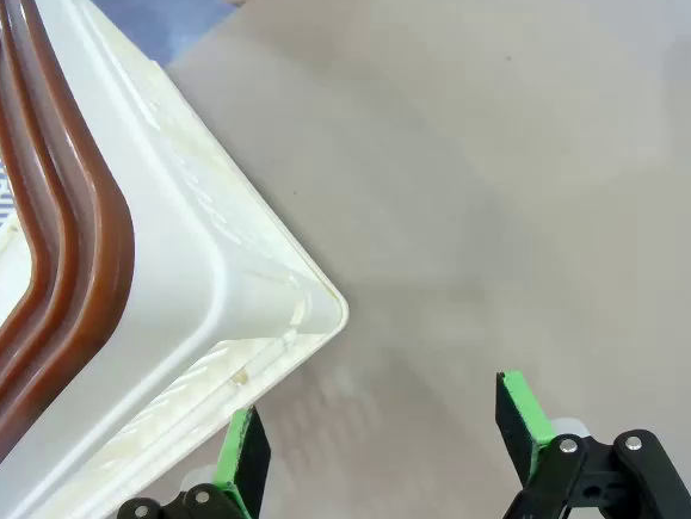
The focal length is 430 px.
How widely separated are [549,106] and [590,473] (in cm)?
23.0

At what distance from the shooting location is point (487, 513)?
21.8 cm

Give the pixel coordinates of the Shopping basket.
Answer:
(184, 265)

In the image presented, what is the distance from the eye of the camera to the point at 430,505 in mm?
225

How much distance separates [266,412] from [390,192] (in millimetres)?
155

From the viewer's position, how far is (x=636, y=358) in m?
0.21

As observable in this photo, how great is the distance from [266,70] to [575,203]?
22.6 centimetres

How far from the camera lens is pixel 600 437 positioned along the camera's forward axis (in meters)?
0.21

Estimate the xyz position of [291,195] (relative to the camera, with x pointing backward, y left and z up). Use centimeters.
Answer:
(-26.7, 3.4, 4.1)

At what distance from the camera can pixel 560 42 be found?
0.25 m

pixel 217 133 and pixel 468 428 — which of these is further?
pixel 217 133

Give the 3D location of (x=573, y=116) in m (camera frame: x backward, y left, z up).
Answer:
(-0.244, -0.148, 0.095)

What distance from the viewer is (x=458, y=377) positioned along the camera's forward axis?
0.23 metres

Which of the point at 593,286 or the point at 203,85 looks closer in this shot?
the point at 593,286

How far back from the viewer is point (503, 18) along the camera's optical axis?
26.2 cm

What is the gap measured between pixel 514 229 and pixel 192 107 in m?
0.24

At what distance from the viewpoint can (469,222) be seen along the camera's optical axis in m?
0.25
